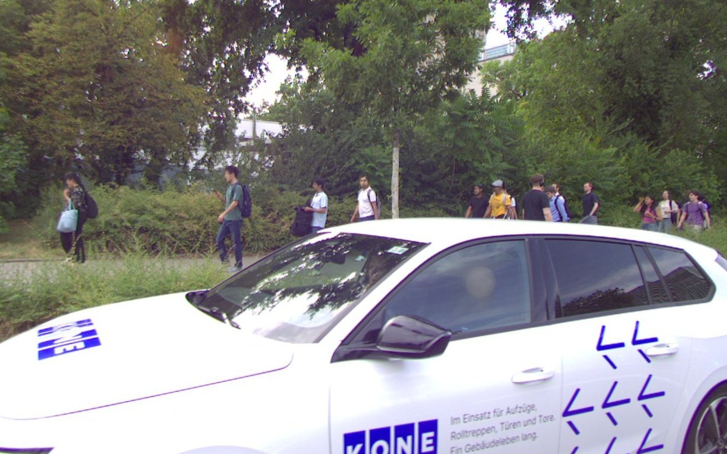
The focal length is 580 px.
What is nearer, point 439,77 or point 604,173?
point 439,77

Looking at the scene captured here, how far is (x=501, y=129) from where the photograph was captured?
1745 centimetres

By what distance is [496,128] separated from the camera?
15662 mm

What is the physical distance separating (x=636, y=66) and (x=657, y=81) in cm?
204

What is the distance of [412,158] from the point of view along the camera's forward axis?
15454 millimetres

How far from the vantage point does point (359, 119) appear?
7322 mm

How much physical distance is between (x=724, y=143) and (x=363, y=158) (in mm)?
24177

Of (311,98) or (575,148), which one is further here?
(575,148)

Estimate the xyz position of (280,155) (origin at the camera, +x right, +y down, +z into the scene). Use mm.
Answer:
(-2024, -1669, 13920)

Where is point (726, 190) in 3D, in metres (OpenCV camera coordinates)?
(13.95, -1.38, 23.98)

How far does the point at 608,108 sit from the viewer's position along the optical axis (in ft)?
80.8

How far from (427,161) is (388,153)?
150 cm

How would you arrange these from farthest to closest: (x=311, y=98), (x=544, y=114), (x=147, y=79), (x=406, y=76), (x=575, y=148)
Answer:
(x=544, y=114) > (x=147, y=79) > (x=575, y=148) > (x=311, y=98) > (x=406, y=76)

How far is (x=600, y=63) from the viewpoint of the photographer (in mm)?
21421

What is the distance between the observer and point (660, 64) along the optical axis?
21.4m

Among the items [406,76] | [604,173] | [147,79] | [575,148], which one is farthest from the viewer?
[147,79]

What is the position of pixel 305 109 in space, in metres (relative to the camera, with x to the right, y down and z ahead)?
(-1.45, -2.78, 14.17)

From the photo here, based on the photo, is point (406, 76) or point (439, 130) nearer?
point (406, 76)

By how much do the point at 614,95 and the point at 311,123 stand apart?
13502 millimetres

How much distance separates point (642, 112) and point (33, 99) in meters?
24.5

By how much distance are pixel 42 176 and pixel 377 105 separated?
1863cm

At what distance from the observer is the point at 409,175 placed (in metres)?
15.2

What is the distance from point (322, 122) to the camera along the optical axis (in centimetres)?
1382
